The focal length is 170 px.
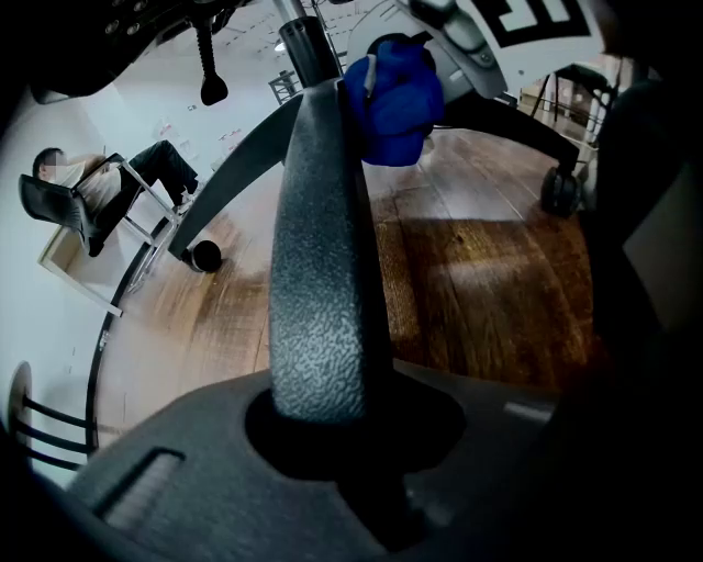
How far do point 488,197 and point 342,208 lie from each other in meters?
0.232

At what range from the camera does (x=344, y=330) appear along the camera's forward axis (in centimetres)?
7.7

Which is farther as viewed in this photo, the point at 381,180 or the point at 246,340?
the point at 381,180

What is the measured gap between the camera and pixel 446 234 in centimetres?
17.0

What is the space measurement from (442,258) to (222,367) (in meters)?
0.283

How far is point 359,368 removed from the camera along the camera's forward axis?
0.233 feet

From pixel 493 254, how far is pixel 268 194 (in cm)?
47.7

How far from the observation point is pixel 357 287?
3.21 inches

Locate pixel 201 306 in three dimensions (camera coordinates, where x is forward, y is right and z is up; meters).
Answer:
(0.228, -0.255, -0.053)

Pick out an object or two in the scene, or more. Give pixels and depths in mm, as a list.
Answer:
- stiff chair leg (320, 218): 94 mm

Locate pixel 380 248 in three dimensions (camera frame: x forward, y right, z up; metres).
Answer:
(0.186, 0.036, 0.032)

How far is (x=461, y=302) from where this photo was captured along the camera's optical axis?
12.9 cm

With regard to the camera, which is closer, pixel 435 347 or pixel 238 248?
pixel 435 347

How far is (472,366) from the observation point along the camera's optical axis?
0.101 meters

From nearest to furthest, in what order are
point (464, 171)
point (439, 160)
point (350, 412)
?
1. point (350, 412)
2. point (464, 171)
3. point (439, 160)

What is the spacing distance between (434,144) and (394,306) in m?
0.411

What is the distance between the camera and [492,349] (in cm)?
10.1

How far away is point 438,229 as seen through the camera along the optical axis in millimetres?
176
